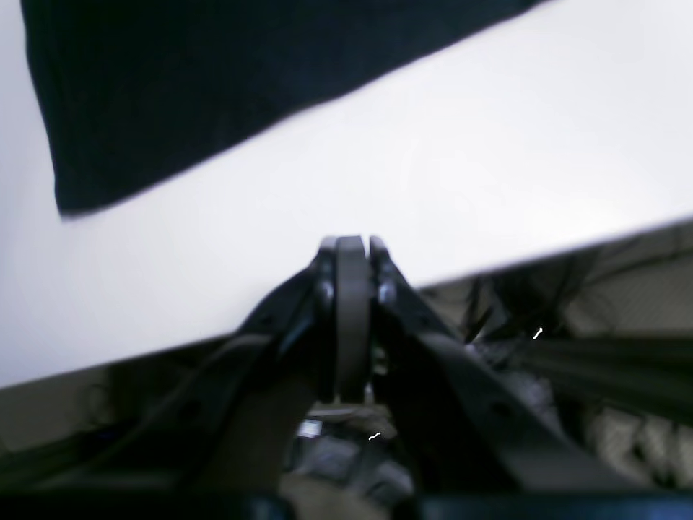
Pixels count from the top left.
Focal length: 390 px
Of pixel x=603, y=171 and pixel x=338, y=101, the shallower in depth is pixel x=603, y=171.
The depth of pixel x=168, y=61 is 189 millimetres.
The distance from the camera to pixel x=215, y=113 is 179 millimetres.
